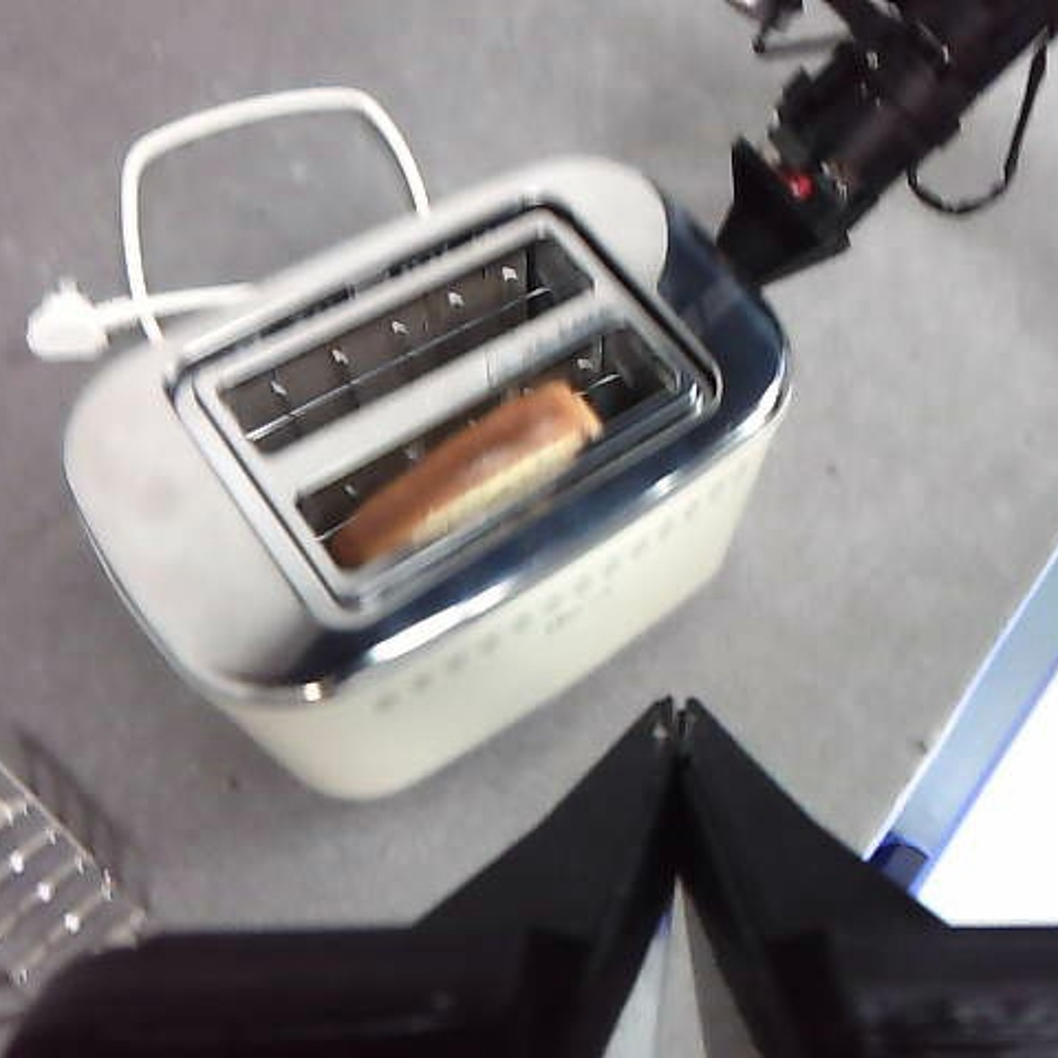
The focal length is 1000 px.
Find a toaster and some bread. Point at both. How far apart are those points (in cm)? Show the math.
Toaster: pixel (230, 446), depth ~ 33.7 cm
Bread: pixel (530, 439), depth ~ 32.7 cm
Gap in the image plane ~ 10.2 cm
Depth gap = 33.7 - 32.7 = 1.0 cm
Distance = sqrt(gap in the image plane**2 + depth gap**2) = sqrt(10.2**2 + 1.0**2) = 10.2 cm
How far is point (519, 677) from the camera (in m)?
0.418
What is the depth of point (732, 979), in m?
0.087
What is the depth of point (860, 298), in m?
0.626
